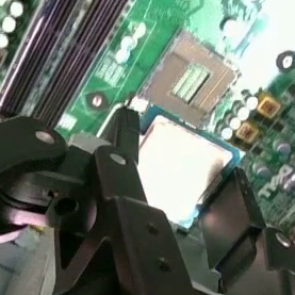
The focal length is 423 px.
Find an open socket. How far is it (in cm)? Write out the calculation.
Position in the image: (190, 74)
Edges: (161, 61), (217, 102)
Size in the image = sqrt((217 - 161)^2 + (102 - 61)^2) = 69 px
Physical size ≈ 3.9 cm
Distance = focal length * physical size / size in the image = 423 * 3.9 / 69 = 23.9 cm
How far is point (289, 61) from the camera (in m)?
0.227
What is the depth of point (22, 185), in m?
0.102
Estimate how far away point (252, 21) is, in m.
0.216
